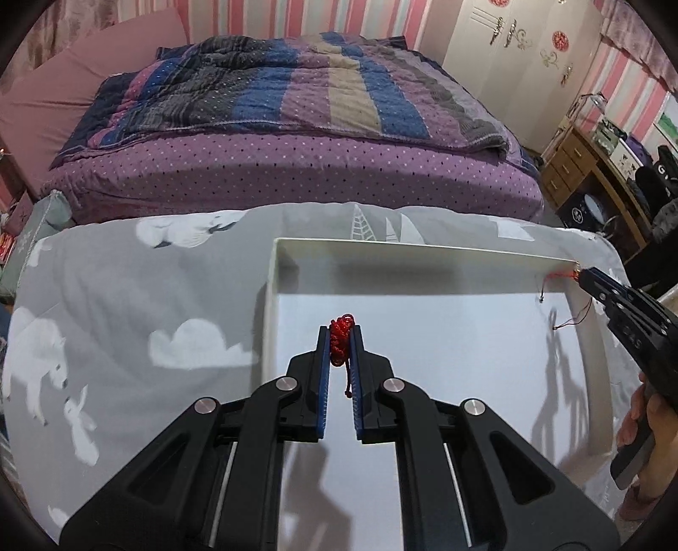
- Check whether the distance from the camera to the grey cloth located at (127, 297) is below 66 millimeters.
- no
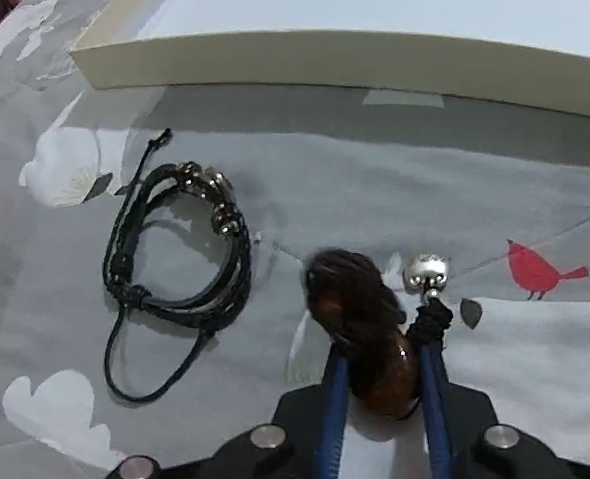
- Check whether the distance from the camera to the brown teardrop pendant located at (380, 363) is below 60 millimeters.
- no
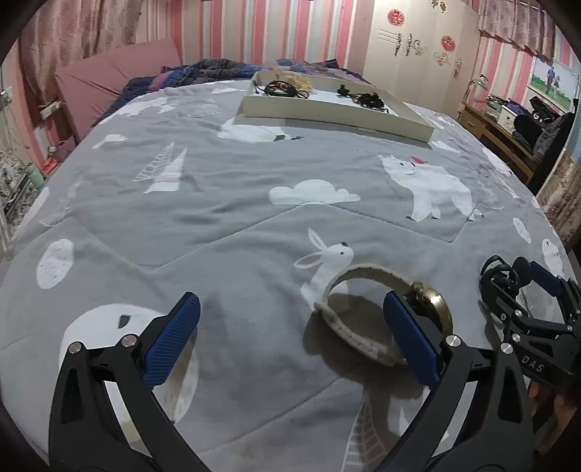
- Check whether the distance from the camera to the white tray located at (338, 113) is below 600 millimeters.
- yes
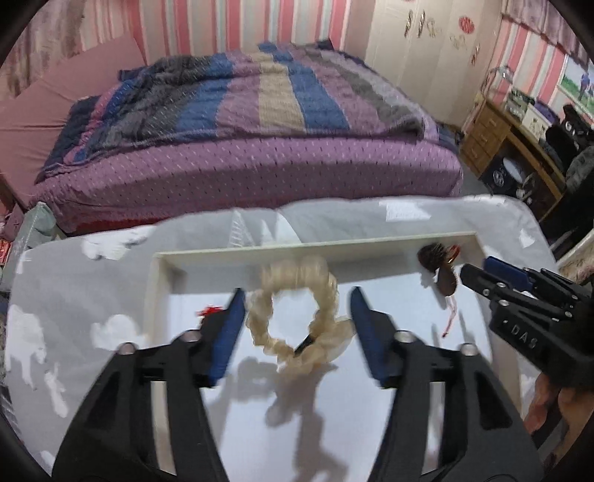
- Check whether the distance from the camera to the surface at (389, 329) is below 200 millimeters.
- yes
